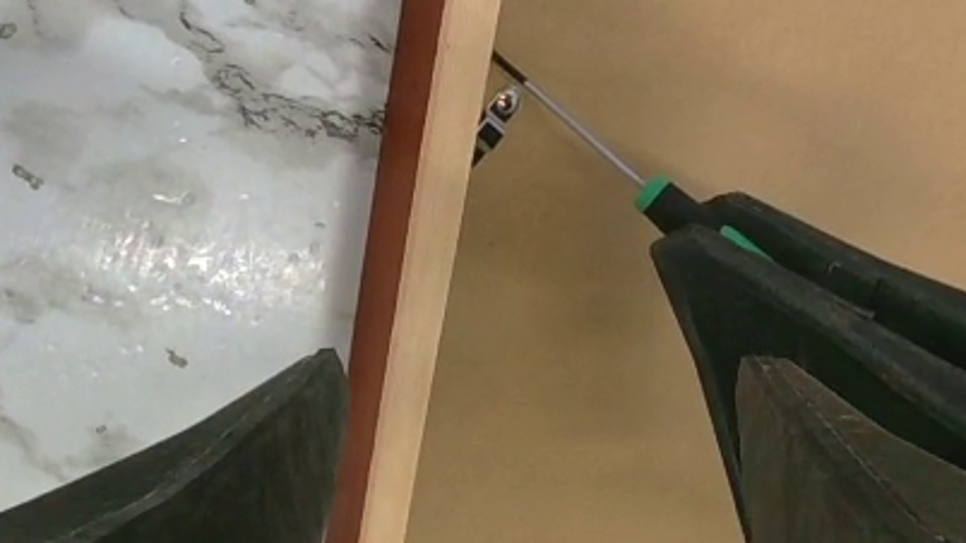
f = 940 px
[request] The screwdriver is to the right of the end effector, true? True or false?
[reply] true
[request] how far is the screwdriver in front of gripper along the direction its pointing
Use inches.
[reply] approx. 2.6 inches
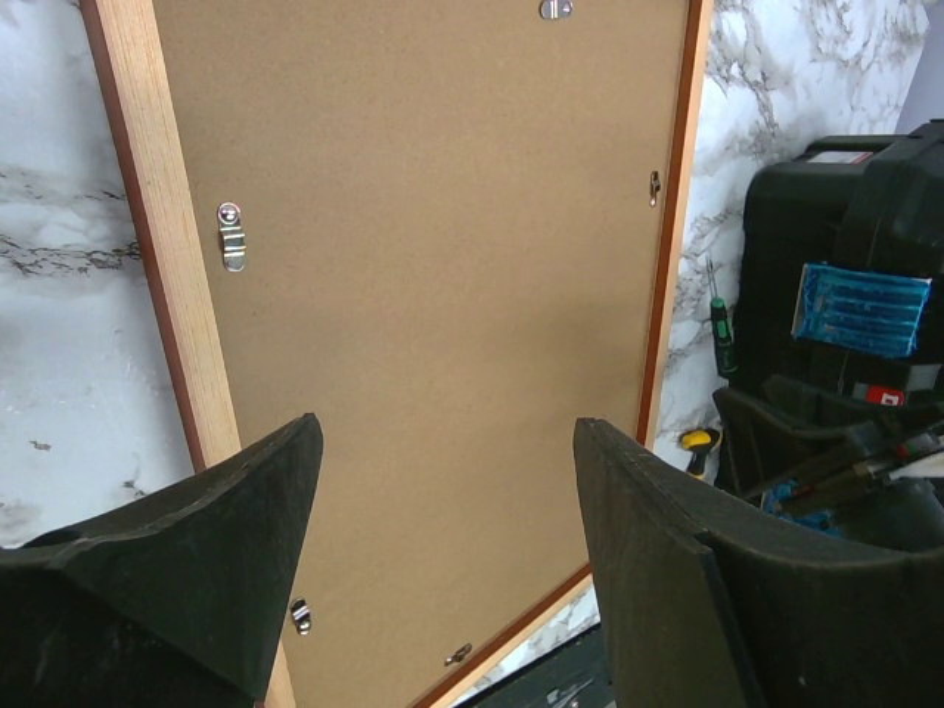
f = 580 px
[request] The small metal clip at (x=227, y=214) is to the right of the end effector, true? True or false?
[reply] false
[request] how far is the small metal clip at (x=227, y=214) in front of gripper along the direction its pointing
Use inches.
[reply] approx. 3.4 inches
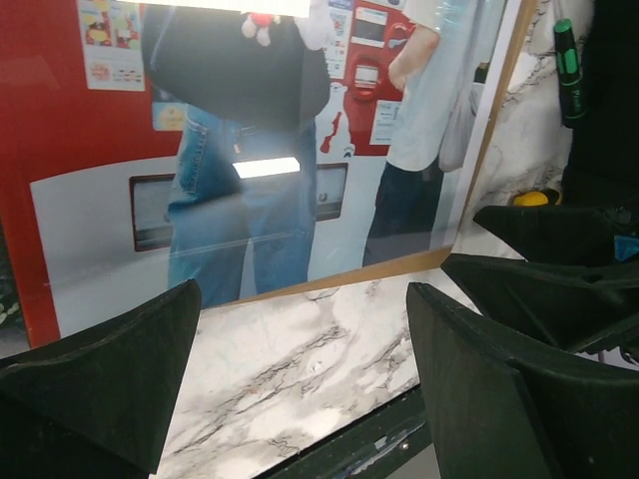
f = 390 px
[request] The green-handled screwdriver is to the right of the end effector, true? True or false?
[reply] true
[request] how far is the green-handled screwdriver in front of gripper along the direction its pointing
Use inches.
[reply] approx. 8.3 inches
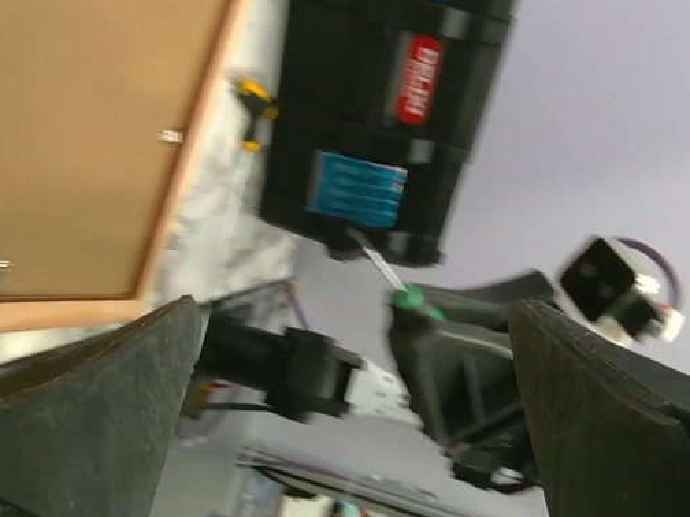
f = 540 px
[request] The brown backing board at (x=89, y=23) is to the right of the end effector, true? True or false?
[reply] false
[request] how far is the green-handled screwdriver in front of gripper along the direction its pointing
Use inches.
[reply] approx. 1.9 inches
